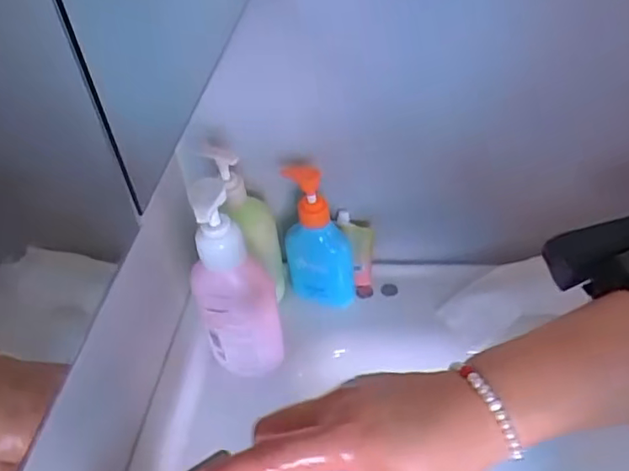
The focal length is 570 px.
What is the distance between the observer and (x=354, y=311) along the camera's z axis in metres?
0.626

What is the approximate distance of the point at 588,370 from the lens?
0.299 m

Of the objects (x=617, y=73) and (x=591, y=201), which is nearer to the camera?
(x=617, y=73)

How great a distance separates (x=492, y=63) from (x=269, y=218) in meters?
0.259

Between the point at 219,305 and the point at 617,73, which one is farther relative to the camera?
the point at 617,73

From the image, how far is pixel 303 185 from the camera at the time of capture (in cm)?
54.4

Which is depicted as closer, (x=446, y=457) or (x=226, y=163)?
(x=446, y=457)

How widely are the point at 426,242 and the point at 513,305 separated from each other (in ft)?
0.402

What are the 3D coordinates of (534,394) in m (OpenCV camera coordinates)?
(0.113, 0.082, 0.294)

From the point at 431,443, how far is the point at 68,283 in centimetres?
51.4

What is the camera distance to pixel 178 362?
553 millimetres

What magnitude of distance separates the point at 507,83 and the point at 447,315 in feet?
0.791

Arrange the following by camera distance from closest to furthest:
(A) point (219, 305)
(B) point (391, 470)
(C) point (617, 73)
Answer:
(B) point (391, 470) → (A) point (219, 305) → (C) point (617, 73)

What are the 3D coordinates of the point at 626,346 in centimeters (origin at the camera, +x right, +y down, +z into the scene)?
(16.6, 5.9, 30.5)

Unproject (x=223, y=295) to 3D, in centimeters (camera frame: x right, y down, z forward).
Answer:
(-7.8, 5.2, 49.3)

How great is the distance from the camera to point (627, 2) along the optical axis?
508 millimetres

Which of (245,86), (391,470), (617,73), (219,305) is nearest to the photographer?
(391,470)

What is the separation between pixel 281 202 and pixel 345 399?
0.361m

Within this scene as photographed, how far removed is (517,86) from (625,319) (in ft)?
1.004

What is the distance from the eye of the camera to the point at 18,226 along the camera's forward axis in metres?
0.782

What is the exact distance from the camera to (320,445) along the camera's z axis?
287mm

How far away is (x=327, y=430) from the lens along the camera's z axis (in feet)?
0.960

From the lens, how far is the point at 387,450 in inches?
11.12
